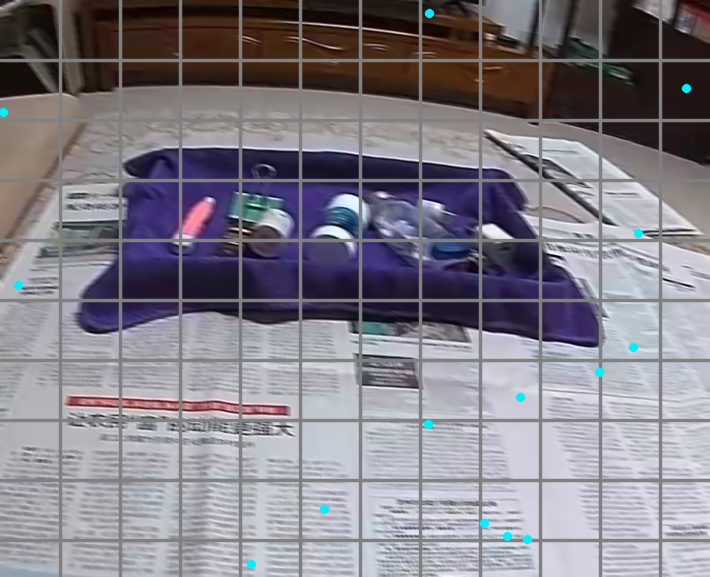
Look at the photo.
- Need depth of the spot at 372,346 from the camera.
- Maybe 41.8 cm.
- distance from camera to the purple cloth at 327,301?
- Looks like 42.9 cm.
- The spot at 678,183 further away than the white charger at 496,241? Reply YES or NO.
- YES
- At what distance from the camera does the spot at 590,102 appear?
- It's about 253.8 cm away.
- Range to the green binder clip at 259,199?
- The depth is 52.4 cm.
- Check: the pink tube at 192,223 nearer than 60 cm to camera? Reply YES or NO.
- YES
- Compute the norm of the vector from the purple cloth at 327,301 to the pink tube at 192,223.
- Looks like 14.5 cm.
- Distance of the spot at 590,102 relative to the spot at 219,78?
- 159.1 cm or so.
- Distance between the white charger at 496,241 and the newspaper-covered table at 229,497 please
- About 32.6 cm.
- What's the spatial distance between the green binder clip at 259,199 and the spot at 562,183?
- Straight line: 41.5 cm.
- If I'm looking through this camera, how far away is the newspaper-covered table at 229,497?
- Roughly 29.7 cm.
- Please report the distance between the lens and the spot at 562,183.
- That's 74.2 cm.
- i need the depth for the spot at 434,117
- Close to 223.4 cm.
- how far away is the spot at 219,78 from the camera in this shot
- It's 222.9 cm away.
